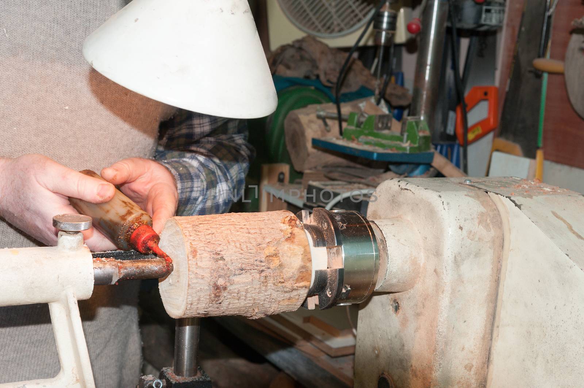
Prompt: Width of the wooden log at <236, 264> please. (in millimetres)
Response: about 94 millimetres

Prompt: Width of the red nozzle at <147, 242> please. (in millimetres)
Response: about 25 millimetres

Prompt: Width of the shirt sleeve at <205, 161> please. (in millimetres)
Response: about 144 millimetres

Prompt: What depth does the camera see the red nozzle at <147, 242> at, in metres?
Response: about 0.798 metres

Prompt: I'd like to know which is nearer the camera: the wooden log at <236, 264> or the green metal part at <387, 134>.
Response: the wooden log

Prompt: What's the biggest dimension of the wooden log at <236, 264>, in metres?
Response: about 0.141 metres

